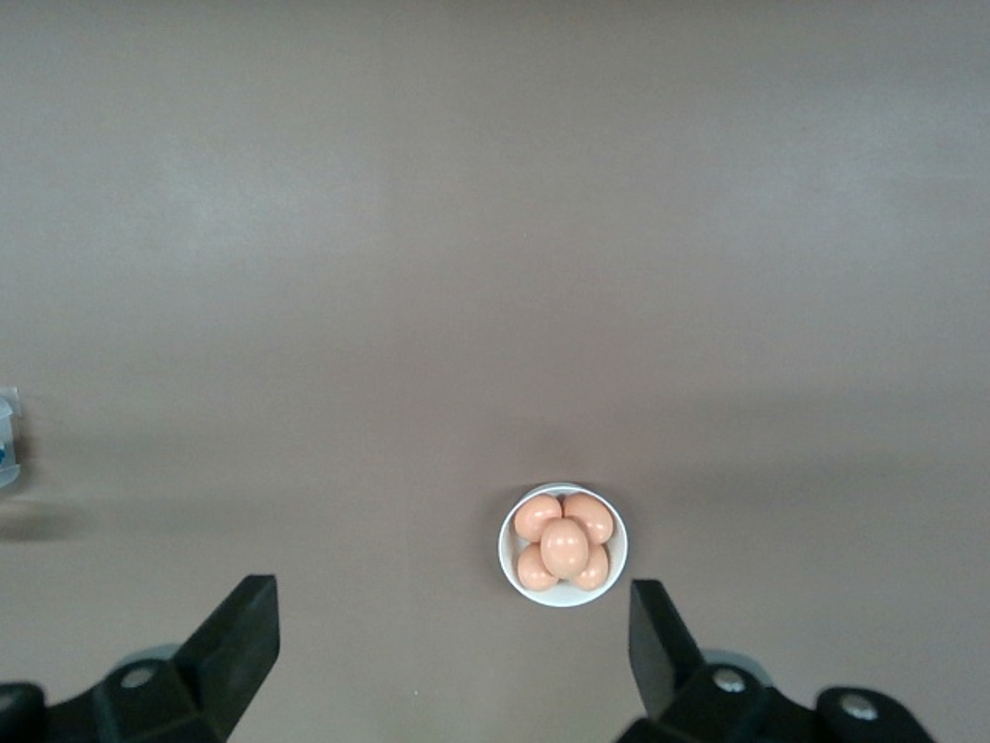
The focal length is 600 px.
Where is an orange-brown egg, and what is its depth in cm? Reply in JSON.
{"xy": [565, 542], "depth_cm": 51.9}
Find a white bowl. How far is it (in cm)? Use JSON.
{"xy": [565, 595], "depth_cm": 56.1}
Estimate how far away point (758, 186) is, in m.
0.54
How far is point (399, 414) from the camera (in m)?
0.58
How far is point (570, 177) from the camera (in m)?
0.54
